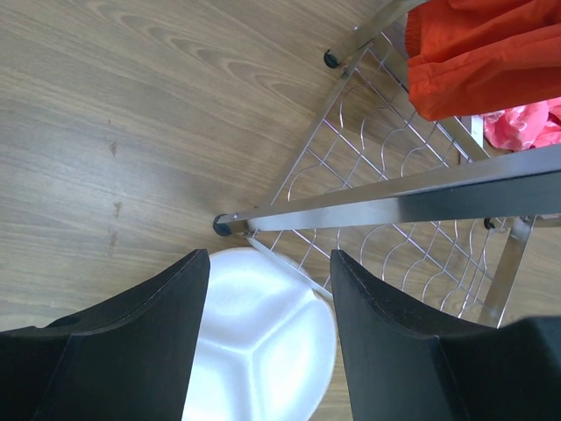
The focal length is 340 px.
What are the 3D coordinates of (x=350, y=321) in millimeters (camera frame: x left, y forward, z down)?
(-21, 107, 33)

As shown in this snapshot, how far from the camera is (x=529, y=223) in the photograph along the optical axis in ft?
1.668

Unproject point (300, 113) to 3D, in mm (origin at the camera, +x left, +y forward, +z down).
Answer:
(-22, 426, -125)

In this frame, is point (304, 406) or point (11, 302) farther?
point (304, 406)

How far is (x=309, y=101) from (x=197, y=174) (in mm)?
173

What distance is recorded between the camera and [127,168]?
337mm

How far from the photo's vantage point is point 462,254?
0.542 meters

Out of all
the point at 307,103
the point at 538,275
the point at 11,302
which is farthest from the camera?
the point at 538,275

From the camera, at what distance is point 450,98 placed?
0.348 metres

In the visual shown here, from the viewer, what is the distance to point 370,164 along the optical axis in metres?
0.468

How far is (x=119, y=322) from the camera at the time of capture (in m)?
0.074

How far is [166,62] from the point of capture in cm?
35.8

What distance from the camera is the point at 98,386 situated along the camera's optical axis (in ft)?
0.207

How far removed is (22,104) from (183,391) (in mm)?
315

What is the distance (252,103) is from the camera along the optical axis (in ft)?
1.304

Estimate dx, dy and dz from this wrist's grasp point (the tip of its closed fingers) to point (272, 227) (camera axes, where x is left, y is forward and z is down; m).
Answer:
(0.002, 0.110, -0.009)

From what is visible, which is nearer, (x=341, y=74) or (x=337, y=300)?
(x=337, y=300)

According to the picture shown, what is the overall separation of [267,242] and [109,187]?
0.174 m

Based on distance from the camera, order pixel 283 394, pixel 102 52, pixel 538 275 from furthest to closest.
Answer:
pixel 538 275 > pixel 283 394 > pixel 102 52

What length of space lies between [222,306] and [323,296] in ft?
0.404

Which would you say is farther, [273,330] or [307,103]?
[307,103]

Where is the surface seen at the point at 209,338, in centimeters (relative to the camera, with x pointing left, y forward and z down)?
(7.1, 33.2, 12.1)

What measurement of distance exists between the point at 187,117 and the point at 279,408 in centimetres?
32.8

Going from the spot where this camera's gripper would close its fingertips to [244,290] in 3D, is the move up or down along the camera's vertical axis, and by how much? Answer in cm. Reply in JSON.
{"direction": "down", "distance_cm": 6.1}

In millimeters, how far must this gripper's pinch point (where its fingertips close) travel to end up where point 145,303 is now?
68

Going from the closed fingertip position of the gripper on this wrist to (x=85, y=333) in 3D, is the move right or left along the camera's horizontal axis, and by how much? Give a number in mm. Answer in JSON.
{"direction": "left", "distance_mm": 29}

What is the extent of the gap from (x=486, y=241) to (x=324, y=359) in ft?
1.168
